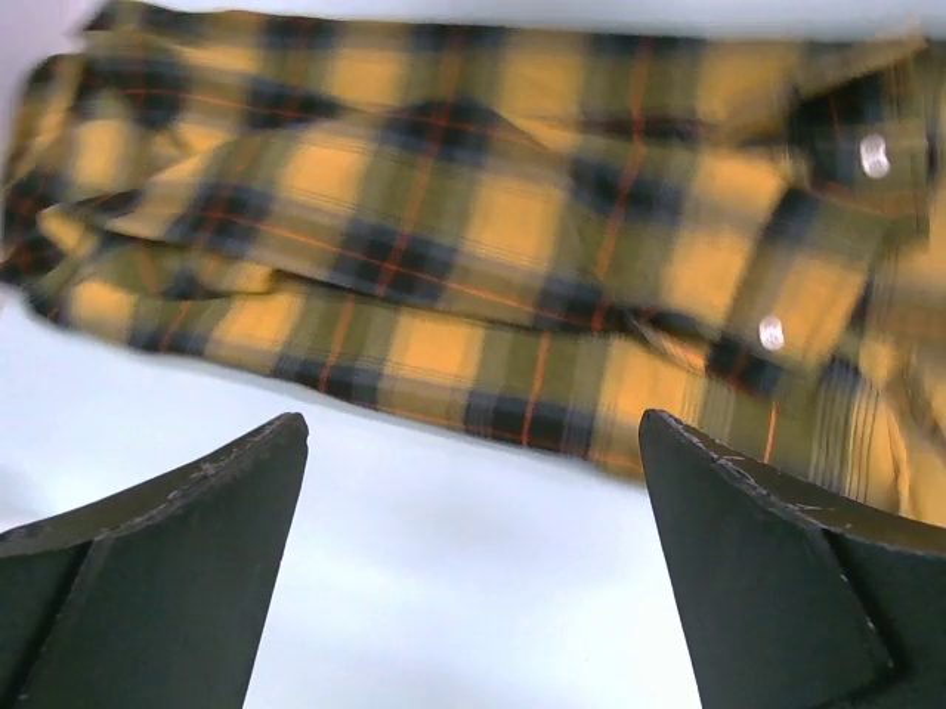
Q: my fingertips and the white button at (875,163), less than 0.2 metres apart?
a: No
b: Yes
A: a
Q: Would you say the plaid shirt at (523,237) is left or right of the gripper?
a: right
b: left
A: a
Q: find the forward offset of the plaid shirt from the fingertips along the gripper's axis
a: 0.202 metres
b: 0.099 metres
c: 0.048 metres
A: a
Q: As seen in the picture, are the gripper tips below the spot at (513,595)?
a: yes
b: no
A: b
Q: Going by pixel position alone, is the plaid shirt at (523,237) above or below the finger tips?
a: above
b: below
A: a
